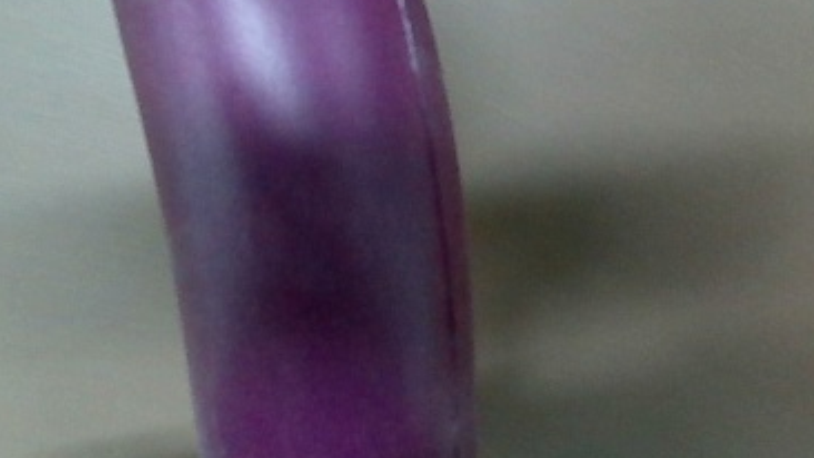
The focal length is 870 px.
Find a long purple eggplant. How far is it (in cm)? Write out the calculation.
Location: (281, 56)
Endpoints: (155, 177), (447, 125)
Apparent size = √((447 - 155)² + (177 - 125)²) = 297 px
Real size ≈ 3.0 cm
Depth = focal length · real size / apparent size = 870 · 3.0 / 297 = 8.8 cm
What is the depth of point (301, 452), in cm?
8.9
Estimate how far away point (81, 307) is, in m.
0.173
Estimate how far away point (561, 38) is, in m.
0.173
